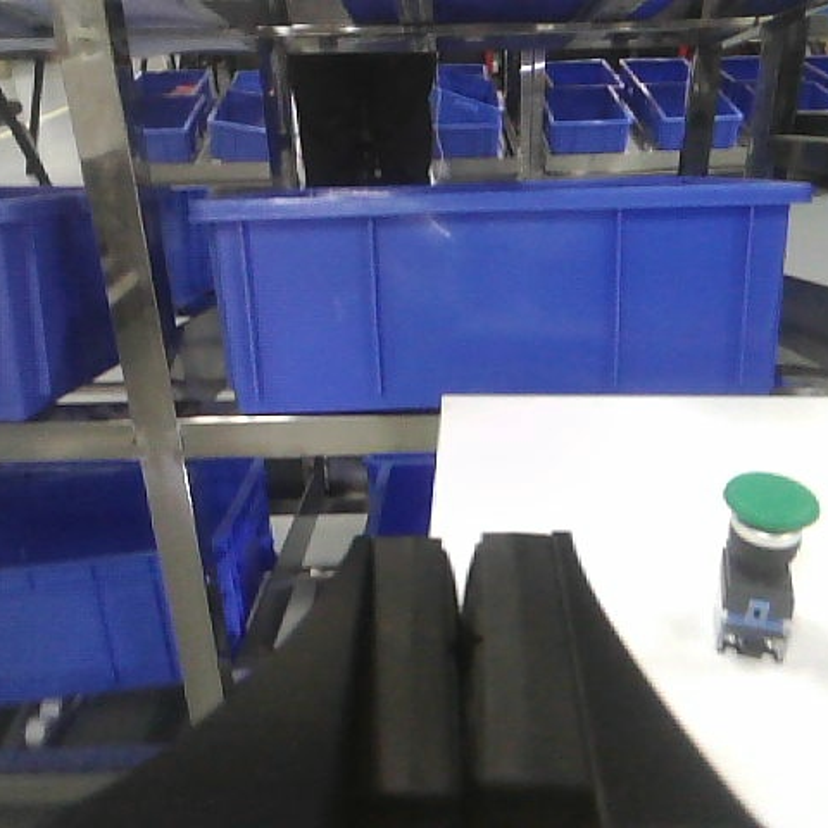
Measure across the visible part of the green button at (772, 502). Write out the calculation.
Physical size ≈ 3.6 cm
Edge pixels: (727, 502), (818, 502)
Size in pixels = 818 - 727 = 91 px
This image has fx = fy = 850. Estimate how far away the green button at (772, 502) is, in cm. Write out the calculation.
Depth = focal length × physical size / size in pixels = 850 × 3.6 / 91 = 33.6 cm
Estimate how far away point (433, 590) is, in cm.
10.3
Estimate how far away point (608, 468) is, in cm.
50.8
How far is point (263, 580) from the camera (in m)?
1.162
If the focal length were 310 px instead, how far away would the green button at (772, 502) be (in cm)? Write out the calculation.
Depth = focal length × physical size / size in pixels = 310 × 3.6 / 91 = 12.3 cm
